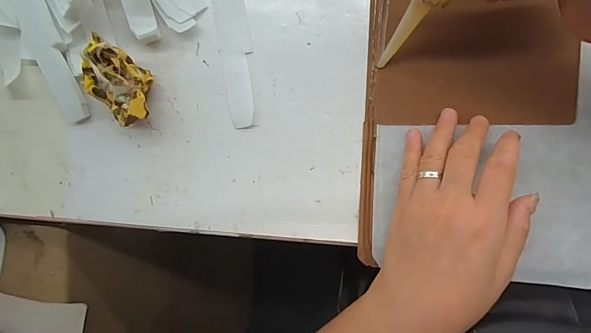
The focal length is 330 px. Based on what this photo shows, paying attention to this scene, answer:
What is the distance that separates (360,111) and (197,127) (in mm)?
131

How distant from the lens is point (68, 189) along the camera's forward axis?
284 mm

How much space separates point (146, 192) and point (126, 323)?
0.22 m

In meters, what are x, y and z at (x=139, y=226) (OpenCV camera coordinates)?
(-0.129, 0.049, 0.281)

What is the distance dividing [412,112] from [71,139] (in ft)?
0.92

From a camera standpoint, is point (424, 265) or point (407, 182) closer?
point (424, 265)

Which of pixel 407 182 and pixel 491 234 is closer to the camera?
pixel 491 234

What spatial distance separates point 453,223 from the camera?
193mm

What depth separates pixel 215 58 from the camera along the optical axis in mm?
266

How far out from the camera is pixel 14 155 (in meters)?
0.29

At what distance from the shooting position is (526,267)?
23.4cm

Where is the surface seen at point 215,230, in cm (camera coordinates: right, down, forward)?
(-6.5, 5.1, 27.2)

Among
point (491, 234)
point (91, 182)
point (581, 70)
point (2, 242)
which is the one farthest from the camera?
point (2, 242)

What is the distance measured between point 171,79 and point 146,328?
1.112 feet

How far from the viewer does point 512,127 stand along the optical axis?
0.776 ft

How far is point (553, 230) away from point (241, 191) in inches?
9.11

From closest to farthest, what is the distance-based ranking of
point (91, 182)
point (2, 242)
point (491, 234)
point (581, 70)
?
point (491, 234) < point (581, 70) < point (91, 182) < point (2, 242)

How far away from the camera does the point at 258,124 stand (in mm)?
265

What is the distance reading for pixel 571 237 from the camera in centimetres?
23.2

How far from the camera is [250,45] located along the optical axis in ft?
0.86

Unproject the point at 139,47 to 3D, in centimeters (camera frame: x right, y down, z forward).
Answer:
(-12.5, -9.7, 27.1)

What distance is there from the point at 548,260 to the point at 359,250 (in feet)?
0.43

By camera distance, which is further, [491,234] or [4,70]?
[4,70]
